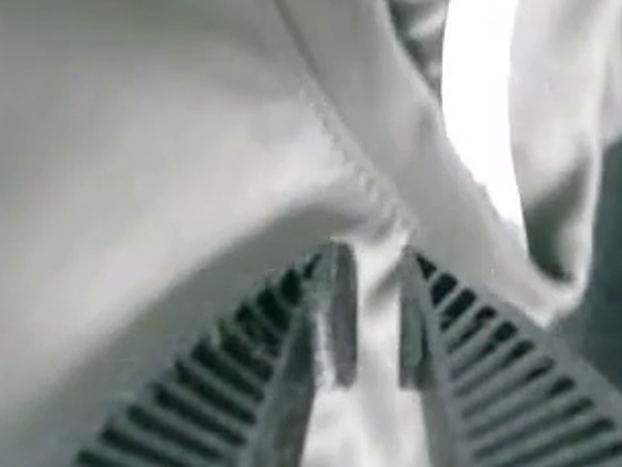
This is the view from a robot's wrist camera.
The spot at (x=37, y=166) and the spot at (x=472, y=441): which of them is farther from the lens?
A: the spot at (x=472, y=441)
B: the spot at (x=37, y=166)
B
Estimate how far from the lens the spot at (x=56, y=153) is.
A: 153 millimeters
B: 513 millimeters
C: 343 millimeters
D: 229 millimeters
A
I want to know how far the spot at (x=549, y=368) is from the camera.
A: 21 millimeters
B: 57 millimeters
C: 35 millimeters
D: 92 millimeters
D
